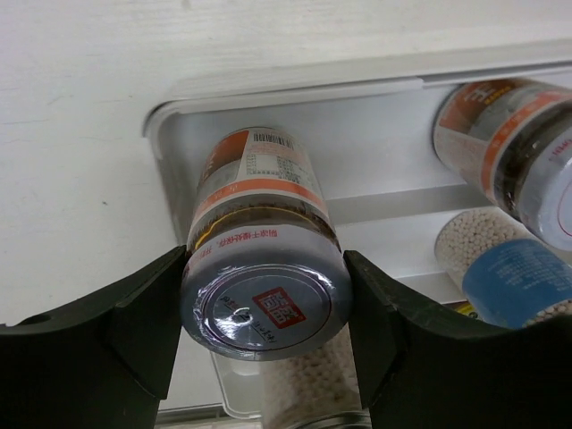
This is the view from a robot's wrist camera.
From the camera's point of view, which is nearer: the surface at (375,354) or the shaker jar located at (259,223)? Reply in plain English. Measured from the camera, the closer of the surface at (375,354) and the shaker jar located at (259,223) is the surface at (375,354).
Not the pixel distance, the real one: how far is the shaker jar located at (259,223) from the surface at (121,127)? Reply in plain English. As the crow flies, the shaker jar located at (259,223) to the surface at (121,127) is 5.5 in.
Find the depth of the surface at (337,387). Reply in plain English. In this image, the depth of the surface at (337,387) is roughly 5.3 in.
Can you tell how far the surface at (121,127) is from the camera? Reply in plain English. The picture puts the surface at (121,127) at a depth of 8.2 in.
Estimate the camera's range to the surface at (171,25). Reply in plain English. The surface at (171,25) sits 7.2 in from the camera.
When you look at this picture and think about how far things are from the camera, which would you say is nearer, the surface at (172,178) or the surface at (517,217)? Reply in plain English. Comparing how far the surface at (172,178) and the surface at (517,217) are from the camera, the nearer is the surface at (517,217).
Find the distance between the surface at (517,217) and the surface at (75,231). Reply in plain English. The direct distance between the surface at (517,217) and the surface at (75,231) works out to 10.4 in.
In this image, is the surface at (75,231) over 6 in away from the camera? Yes.
